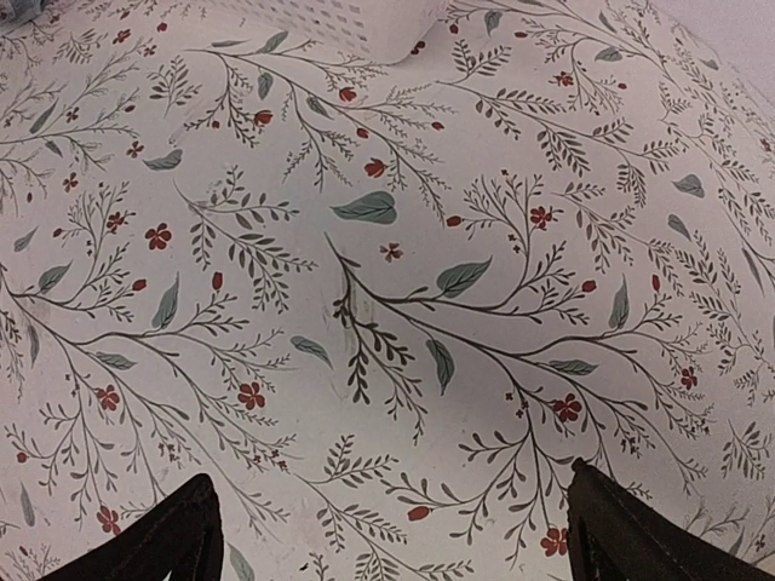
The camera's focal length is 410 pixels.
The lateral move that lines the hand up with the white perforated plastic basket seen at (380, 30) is 0.5 cm left.
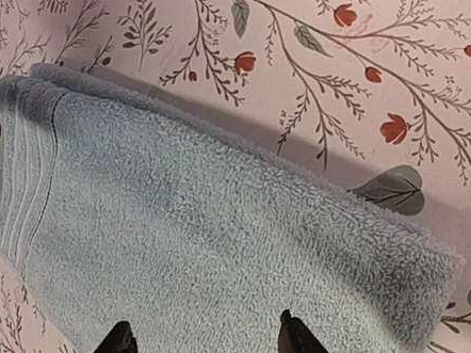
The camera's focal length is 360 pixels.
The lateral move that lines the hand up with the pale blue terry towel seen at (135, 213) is 3.5 cm left.
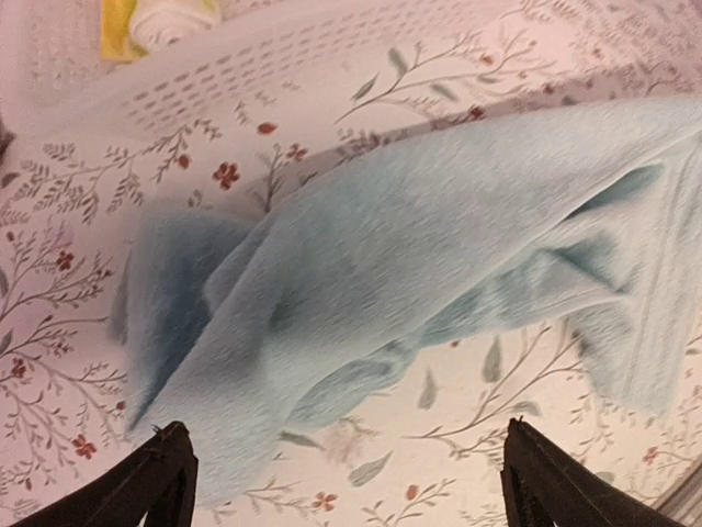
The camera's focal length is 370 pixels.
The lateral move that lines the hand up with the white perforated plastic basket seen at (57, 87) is 23.7 cm left.
